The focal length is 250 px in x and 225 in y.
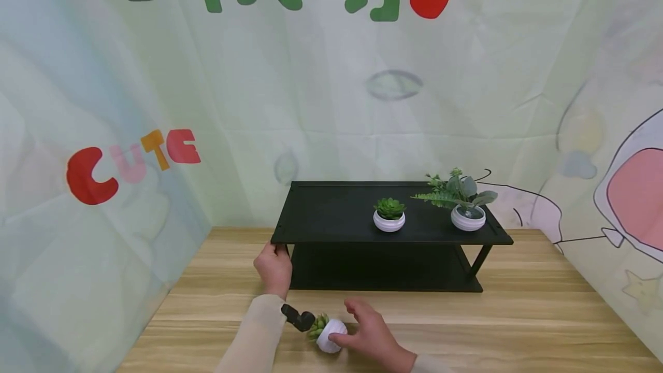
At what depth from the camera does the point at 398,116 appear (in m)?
0.567

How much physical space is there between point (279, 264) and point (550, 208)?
28.57 inches

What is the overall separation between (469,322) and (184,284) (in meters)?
0.649

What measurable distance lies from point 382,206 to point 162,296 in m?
0.542

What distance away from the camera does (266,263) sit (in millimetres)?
464

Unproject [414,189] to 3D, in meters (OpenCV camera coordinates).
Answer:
(0.181, 0.007, 0.629)

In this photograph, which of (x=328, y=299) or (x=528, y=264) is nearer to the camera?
(x=328, y=299)

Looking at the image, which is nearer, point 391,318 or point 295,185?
point 391,318

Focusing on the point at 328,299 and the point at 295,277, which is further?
the point at 295,277

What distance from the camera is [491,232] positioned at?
0.505 m

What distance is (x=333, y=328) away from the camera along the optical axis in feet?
1.535

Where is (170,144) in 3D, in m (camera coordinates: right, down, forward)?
(-0.397, -0.109, 0.589)

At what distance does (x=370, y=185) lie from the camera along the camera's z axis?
2.074ft

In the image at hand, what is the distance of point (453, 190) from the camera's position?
0.500 m

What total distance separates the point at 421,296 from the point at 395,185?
0.297 metres

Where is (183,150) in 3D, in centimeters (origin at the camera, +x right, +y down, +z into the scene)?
(-37.8, -9.5, 60.4)

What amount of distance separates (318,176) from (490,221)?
40.3 cm

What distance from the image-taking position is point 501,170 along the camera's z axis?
0.639 meters

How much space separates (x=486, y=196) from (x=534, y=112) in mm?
282

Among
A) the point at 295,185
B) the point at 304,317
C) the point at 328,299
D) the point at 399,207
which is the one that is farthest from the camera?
the point at 295,185

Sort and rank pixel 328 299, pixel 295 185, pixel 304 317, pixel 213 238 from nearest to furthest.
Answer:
1. pixel 304 317
2. pixel 328 299
3. pixel 295 185
4. pixel 213 238

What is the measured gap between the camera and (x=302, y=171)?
2.128 ft

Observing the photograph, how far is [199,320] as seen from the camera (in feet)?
1.768
